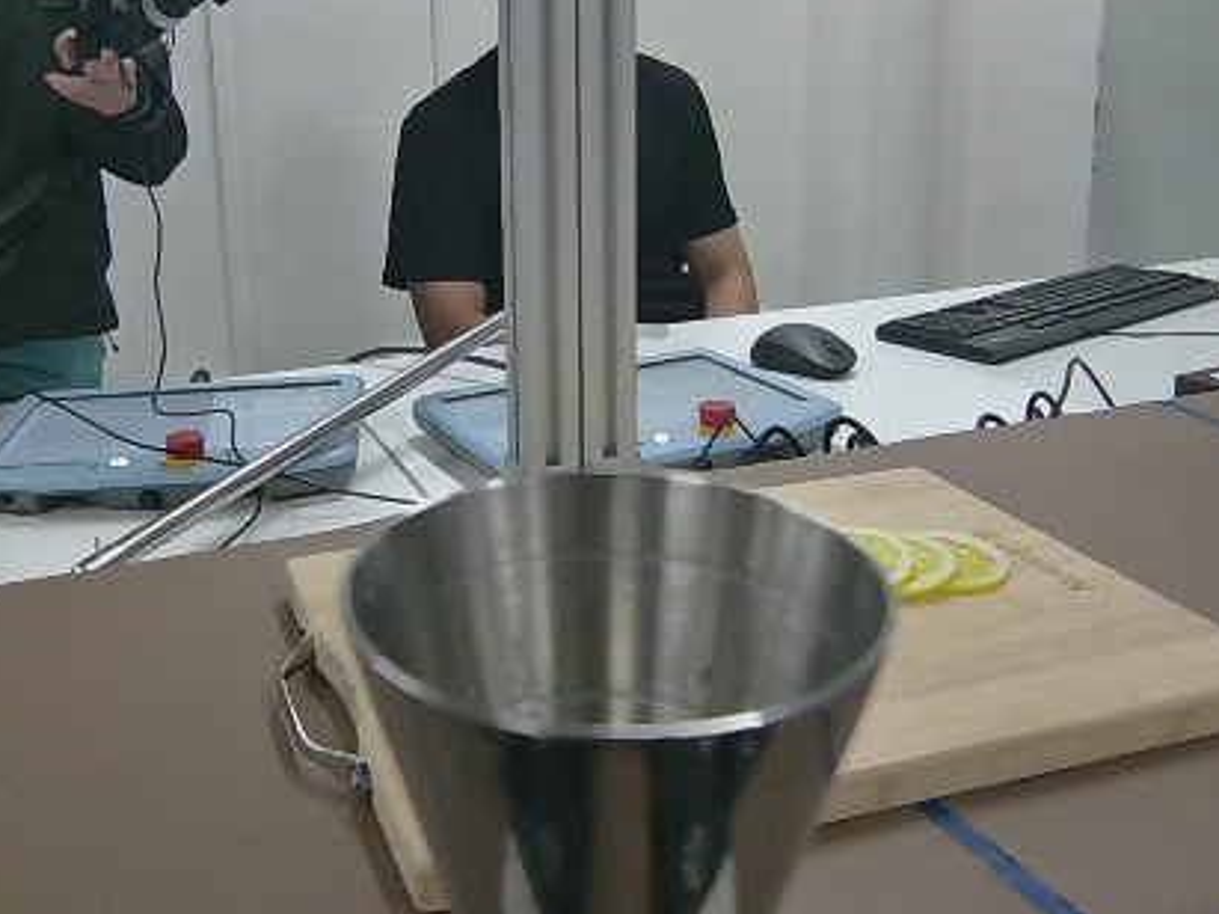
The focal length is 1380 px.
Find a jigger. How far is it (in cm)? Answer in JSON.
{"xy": [621, 663], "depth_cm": 16.3}
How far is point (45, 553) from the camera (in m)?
0.94
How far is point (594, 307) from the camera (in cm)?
68.2
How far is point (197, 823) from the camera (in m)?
0.45
